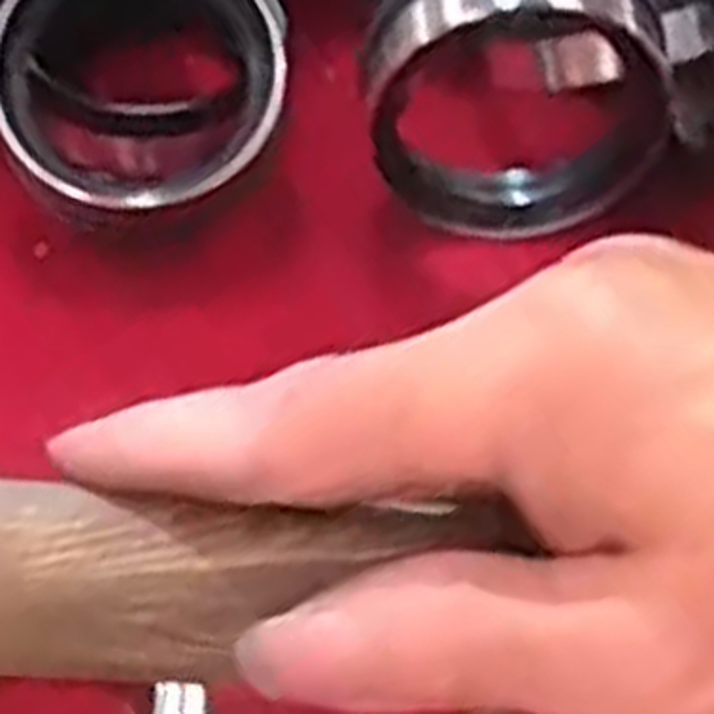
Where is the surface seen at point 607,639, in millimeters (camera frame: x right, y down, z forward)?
(30, 33, 177)

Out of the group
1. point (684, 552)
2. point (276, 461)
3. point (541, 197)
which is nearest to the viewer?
point (684, 552)

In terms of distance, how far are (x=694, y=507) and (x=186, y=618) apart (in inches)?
2.84

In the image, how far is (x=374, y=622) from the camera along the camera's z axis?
0.192 m

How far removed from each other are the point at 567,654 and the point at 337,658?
31mm

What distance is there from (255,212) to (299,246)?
0.017 meters

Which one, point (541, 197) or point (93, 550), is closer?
point (93, 550)

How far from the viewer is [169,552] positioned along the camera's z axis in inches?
8.08

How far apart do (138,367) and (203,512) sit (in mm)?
144

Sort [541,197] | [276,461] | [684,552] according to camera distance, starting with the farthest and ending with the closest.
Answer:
[541,197]
[276,461]
[684,552]

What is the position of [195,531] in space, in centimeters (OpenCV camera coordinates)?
(-2.2, 2.4, 20.7)

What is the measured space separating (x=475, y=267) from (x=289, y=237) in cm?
4.6

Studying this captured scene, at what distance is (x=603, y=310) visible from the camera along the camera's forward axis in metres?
0.183

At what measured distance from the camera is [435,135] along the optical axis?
1.356 ft

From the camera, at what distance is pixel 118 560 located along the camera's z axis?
205mm

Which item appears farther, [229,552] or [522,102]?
[522,102]

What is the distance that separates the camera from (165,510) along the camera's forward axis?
0.684 ft

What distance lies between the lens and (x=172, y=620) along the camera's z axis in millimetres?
205

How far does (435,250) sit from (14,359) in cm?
10.6

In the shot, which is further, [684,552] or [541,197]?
[541,197]

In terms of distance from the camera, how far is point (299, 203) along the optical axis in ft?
1.246

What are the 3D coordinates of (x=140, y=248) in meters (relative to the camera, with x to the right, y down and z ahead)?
(-0.055, -0.027, 0.379)

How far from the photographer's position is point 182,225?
38.2 cm
